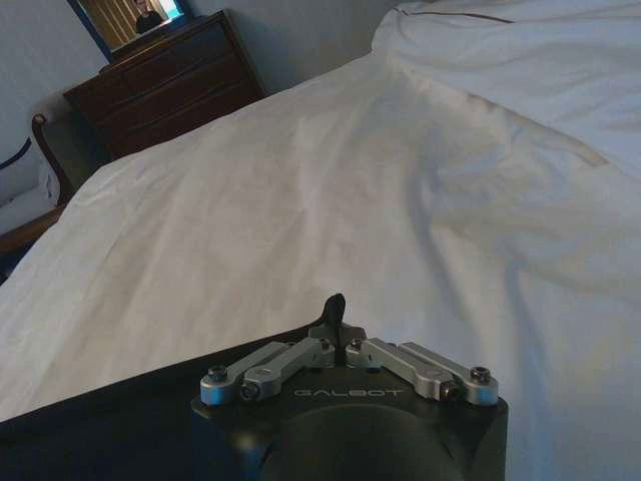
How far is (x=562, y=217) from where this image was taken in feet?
1.268

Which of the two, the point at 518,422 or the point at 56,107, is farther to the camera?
the point at 56,107

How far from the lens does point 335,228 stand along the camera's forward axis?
0.486 metres

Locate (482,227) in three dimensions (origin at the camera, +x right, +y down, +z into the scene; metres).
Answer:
(0.173, -0.016, 0.405)

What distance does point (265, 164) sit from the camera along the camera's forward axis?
0.767m

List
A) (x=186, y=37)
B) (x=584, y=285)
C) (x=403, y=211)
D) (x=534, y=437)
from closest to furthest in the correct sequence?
(x=534, y=437) < (x=584, y=285) < (x=403, y=211) < (x=186, y=37)

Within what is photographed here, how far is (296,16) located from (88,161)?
183.2 centimetres

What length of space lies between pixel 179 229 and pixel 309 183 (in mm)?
255

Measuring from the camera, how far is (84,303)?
60.3 cm

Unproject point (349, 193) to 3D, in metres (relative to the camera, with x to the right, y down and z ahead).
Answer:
(0.045, -0.066, 0.525)

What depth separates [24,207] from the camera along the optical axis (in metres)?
2.634

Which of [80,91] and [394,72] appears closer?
[394,72]

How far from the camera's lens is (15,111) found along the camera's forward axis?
292.4 cm

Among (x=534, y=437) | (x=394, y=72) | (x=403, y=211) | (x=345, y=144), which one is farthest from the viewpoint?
(x=394, y=72)

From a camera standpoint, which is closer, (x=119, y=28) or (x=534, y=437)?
(x=534, y=437)

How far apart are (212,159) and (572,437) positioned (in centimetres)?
83.8

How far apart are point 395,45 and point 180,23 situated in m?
2.293

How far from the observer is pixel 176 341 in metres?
0.453

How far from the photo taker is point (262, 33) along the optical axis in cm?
287.1

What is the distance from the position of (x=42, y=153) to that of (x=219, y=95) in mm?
1156

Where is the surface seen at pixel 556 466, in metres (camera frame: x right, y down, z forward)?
(0.145, 0.134, 0.234)

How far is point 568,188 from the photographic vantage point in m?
0.417

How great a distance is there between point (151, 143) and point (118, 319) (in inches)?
96.44
